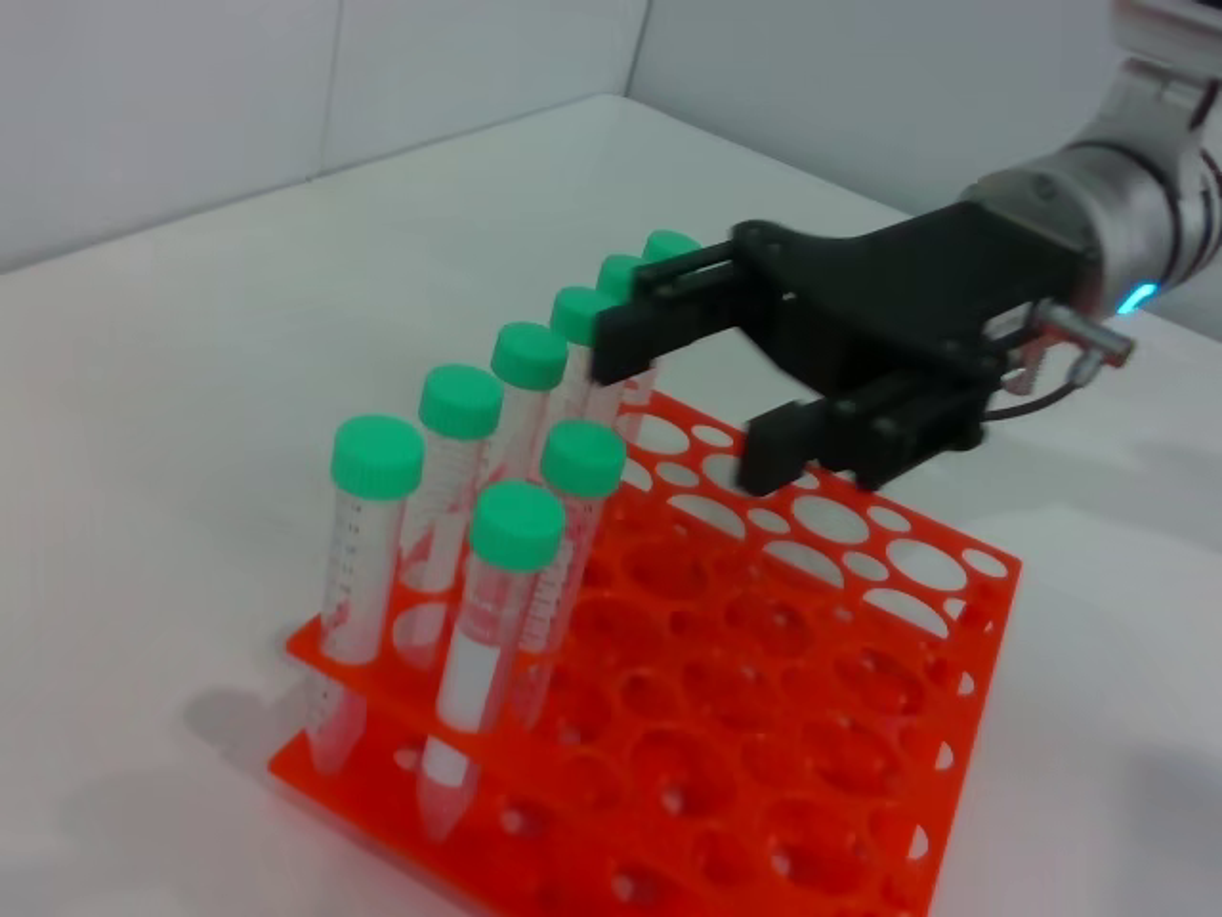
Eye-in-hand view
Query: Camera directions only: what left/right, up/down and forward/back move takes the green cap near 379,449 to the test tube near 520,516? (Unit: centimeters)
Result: 3.2 cm right, 1.5 cm down and 0.6 cm back.
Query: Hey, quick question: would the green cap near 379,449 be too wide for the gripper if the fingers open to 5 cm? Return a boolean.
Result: False
